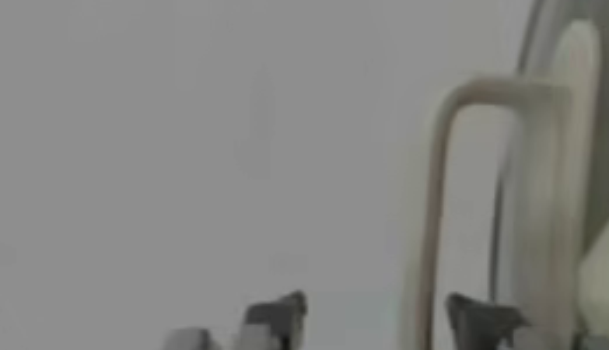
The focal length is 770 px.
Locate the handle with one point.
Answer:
(432,213)

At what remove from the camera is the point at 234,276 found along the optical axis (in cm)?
54.7

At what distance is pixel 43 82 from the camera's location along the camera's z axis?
0.545 meters

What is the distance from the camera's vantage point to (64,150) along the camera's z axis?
546 millimetres

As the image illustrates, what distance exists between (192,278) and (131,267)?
0.043 meters

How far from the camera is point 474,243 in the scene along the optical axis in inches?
21.63

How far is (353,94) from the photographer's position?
545mm

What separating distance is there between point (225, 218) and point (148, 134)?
0.080 meters

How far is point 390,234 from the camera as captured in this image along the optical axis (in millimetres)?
547

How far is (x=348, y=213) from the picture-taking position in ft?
1.792

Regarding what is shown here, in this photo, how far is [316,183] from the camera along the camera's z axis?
0.546m

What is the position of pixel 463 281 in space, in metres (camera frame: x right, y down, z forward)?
(0.114, 0.075, 0.550)

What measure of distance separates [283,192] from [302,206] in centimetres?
1.6

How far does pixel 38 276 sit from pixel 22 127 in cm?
10.4

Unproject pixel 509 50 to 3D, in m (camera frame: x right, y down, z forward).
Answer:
(0.149, -0.090, 0.545)
